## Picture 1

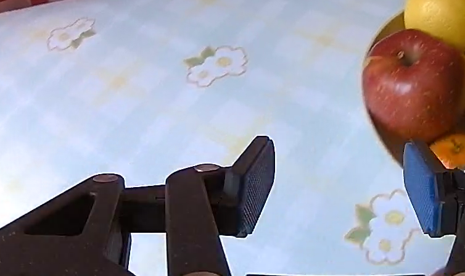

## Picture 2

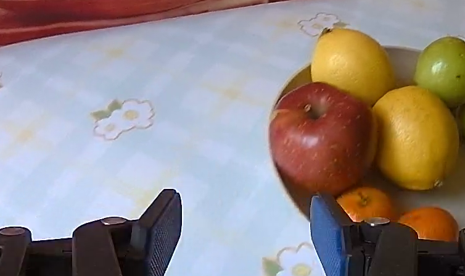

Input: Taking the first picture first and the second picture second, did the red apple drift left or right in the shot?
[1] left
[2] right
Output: 1
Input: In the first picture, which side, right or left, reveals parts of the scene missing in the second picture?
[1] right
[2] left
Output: 2
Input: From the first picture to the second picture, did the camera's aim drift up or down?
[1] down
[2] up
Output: 2
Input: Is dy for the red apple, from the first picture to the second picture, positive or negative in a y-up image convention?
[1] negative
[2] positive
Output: 1
